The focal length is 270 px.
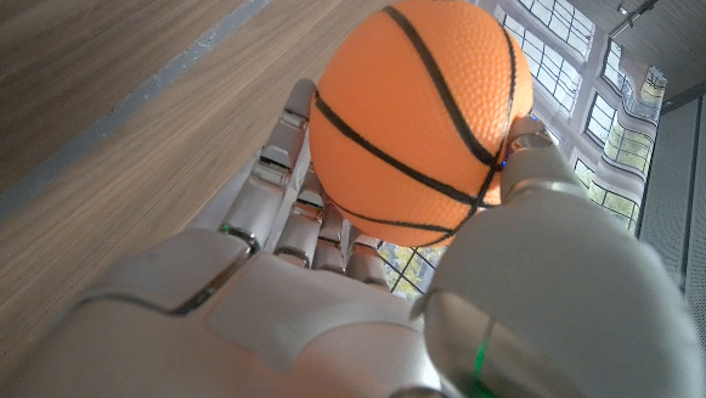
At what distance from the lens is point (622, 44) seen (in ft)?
5.295

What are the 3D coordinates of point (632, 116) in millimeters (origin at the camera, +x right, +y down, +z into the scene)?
(914, -249, 866)

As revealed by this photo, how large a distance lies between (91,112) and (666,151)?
243.6 centimetres

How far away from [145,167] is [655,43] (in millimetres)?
2476

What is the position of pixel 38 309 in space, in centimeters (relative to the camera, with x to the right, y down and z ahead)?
(-32.4, 10.6, 28.5)

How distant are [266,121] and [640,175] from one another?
3.398ft

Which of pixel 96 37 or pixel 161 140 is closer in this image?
pixel 96 37

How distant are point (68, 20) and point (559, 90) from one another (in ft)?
3.330

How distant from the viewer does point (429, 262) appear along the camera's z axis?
1.791ft

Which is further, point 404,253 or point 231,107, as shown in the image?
point 404,253

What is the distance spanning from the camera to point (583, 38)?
886mm

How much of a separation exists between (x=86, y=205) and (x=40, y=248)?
0.154 feet

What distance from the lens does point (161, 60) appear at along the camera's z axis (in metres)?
0.241

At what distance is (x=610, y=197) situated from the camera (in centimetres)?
73.9

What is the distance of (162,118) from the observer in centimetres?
28.1

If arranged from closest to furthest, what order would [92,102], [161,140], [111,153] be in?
[92,102] → [111,153] → [161,140]

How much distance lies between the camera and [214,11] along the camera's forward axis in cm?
26.0

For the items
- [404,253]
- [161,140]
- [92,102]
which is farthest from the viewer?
[404,253]

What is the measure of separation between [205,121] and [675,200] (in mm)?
2118

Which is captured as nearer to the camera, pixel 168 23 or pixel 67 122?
pixel 67 122

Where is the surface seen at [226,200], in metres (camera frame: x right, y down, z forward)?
(-0.228, 0.003, 0.496)

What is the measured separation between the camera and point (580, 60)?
851 millimetres

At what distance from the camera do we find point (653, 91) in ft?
3.017
